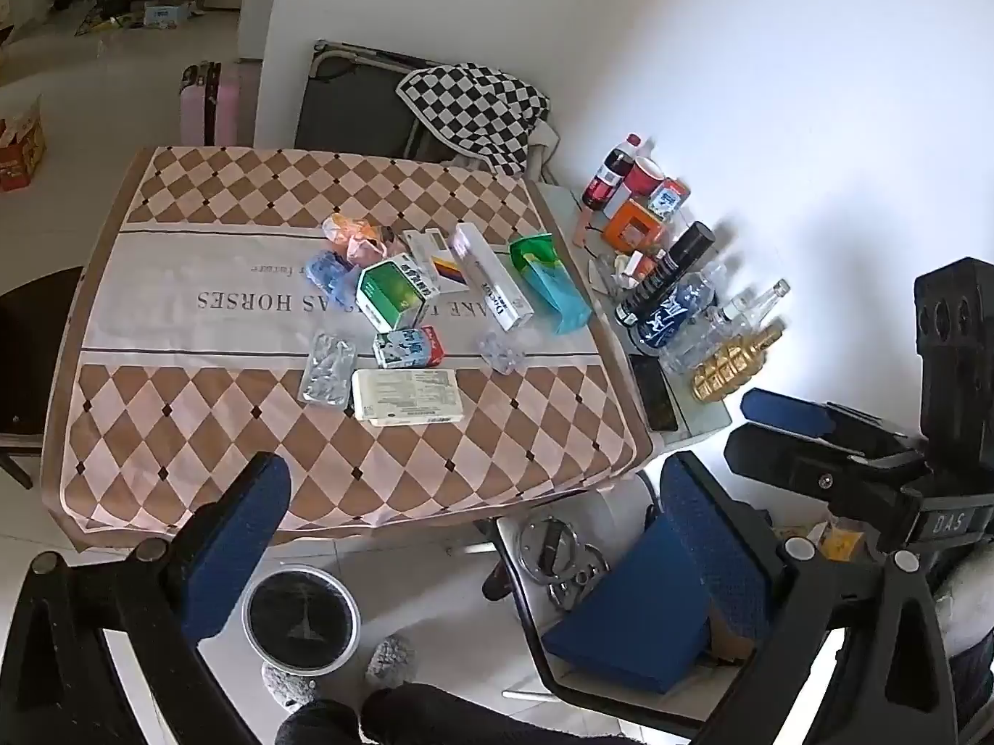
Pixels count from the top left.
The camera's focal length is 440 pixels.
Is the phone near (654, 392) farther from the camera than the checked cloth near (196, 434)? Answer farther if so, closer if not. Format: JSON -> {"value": "farther"}
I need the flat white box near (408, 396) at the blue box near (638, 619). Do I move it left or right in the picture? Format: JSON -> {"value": "right"}
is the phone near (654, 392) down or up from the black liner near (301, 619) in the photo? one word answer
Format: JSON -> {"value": "up"}
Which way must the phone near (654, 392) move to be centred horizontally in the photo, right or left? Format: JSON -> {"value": "left"}
